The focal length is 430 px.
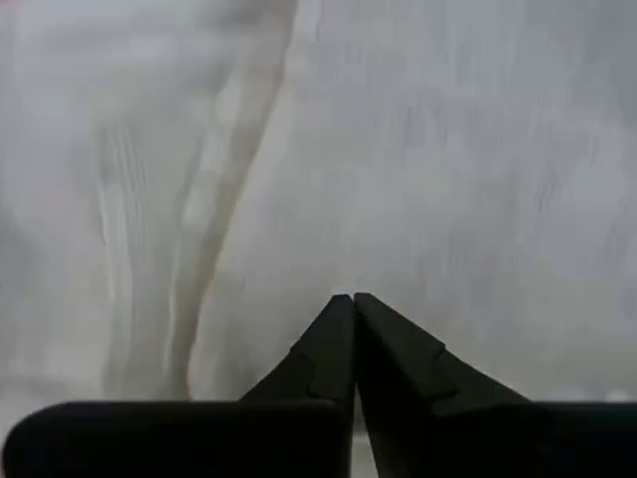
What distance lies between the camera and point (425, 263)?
0.506 feet

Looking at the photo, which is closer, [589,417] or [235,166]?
[589,417]

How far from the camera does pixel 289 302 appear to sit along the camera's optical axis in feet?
0.531

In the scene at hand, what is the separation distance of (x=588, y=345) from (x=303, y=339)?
117 mm

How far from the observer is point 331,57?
0.166 meters

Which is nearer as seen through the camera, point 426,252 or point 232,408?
point 232,408

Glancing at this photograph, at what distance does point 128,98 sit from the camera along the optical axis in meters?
0.177

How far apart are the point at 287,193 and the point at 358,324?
8.6 cm

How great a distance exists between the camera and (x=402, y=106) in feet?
0.525

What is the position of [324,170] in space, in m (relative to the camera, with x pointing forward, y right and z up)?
(0.162, 0.002, 0.026)

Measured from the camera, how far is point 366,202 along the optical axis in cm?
15.9

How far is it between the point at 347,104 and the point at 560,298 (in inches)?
4.03

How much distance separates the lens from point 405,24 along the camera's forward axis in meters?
0.164

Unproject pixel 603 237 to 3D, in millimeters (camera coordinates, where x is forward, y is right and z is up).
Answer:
(149, 97, 1)

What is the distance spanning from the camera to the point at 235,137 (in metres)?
0.169

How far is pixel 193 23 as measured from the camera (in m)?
0.176

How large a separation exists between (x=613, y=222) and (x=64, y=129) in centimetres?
21.6

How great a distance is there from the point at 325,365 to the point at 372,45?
13.6 centimetres

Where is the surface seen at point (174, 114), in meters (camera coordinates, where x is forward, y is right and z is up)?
(0.174, -0.059, 0.051)

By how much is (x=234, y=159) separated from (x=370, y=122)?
0.179 feet

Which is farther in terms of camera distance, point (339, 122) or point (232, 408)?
point (339, 122)
